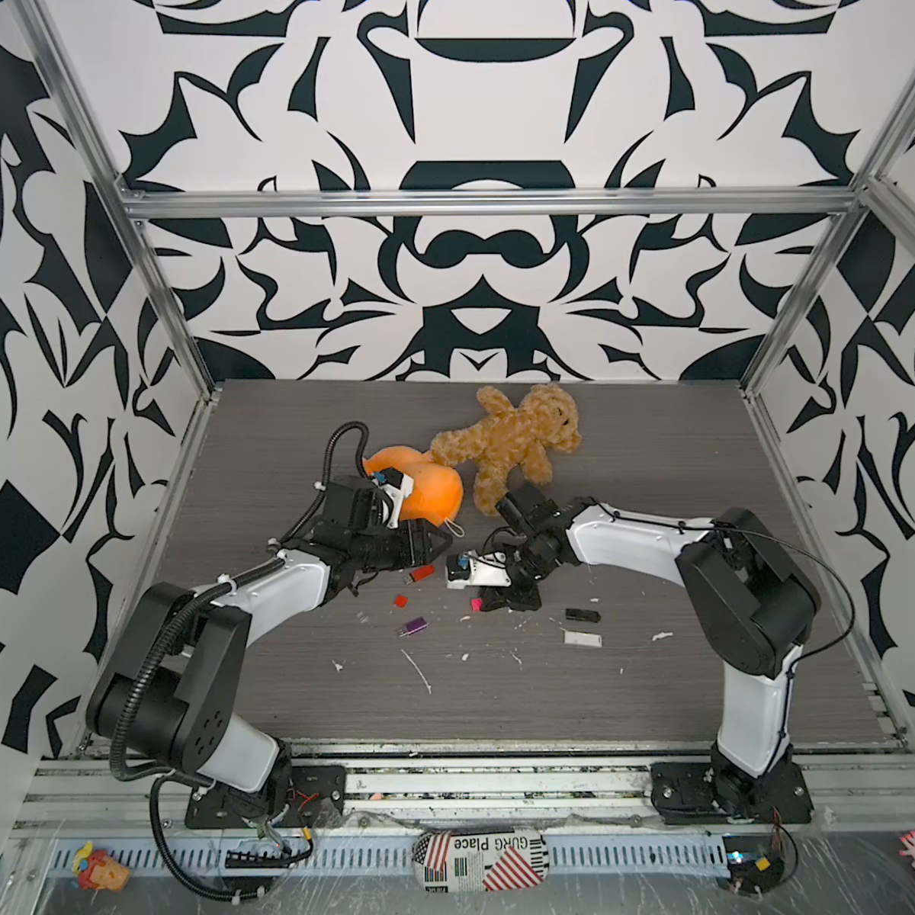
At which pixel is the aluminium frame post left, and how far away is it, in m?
(97, 155), 0.865 m
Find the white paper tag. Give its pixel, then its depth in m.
(584, 640), 0.884 m
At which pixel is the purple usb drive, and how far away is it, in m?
(415, 627), 0.898 m
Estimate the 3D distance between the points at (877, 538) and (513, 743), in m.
0.658
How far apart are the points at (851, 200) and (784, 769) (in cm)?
85.3
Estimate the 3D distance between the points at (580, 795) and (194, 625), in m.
0.566
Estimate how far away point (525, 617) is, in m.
0.911
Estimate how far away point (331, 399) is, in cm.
121.7
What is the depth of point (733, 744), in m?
0.642
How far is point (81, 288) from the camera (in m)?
0.874
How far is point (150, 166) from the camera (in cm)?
90.8
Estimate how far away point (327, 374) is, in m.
1.247
